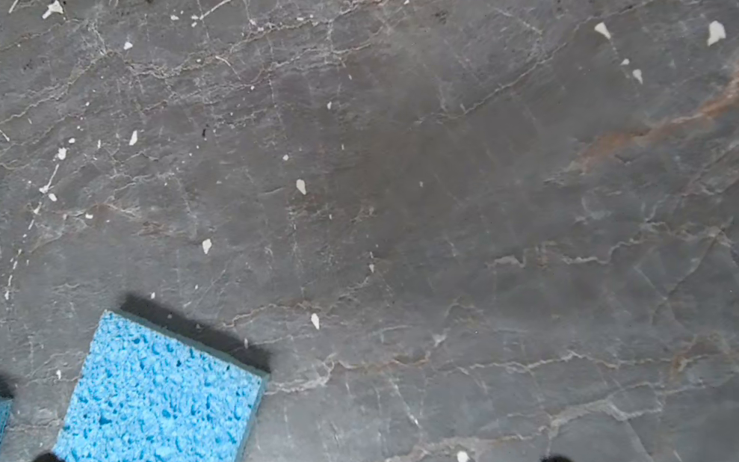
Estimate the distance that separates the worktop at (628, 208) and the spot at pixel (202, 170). 7.5 in
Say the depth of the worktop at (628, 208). 9.1 in
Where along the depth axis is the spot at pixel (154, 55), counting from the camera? 9.1 in
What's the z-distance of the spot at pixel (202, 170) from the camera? 9.0 in
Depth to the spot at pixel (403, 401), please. 8.8 in
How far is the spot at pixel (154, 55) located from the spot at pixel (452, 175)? 6.0 in
